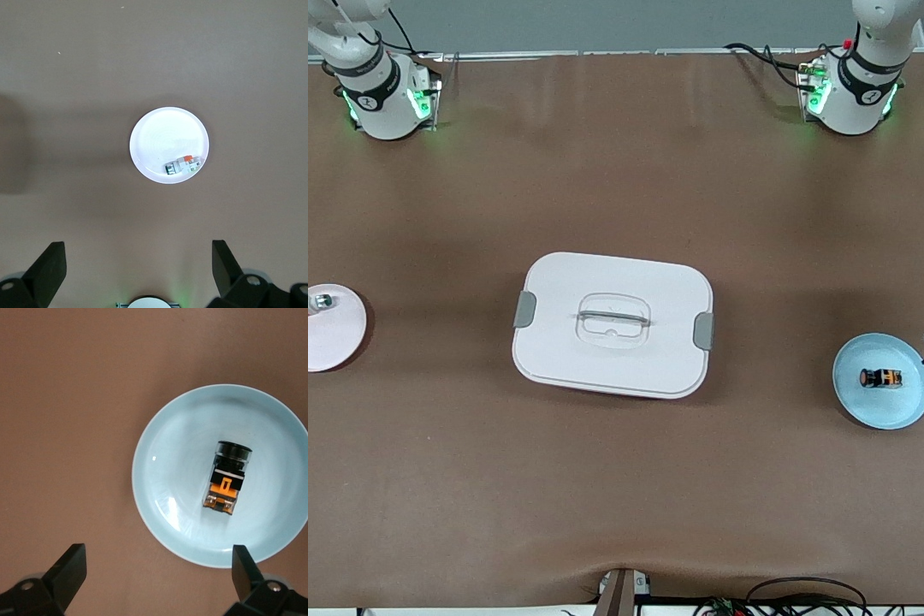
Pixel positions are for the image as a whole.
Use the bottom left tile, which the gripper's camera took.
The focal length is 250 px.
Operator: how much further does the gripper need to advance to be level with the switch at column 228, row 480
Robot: 7.1 cm
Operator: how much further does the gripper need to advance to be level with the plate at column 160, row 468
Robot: 10.7 cm
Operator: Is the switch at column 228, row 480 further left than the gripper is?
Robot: No
